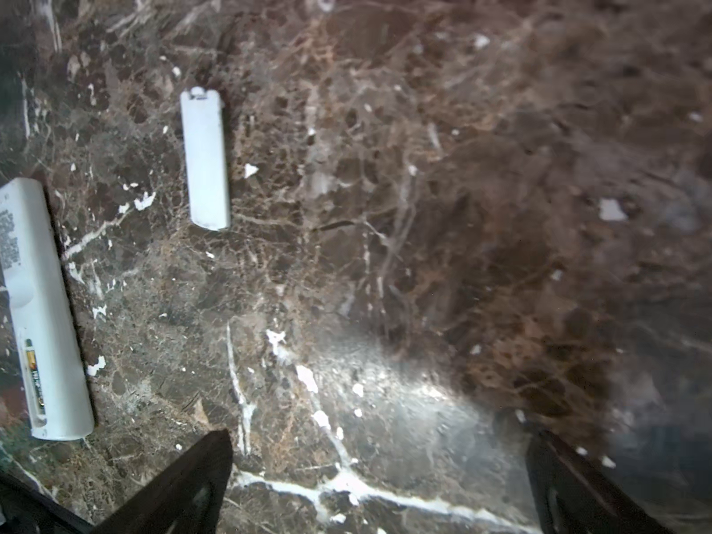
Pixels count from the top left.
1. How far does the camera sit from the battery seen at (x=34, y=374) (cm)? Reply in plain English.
The battery seen at (x=34, y=374) is at a depth of 24.1 centimeters.
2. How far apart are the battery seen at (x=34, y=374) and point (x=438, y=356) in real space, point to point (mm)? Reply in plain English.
Measured point to point, the battery seen at (x=34, y=374) and point (x=438, y=356) are 304 millimeters apart.
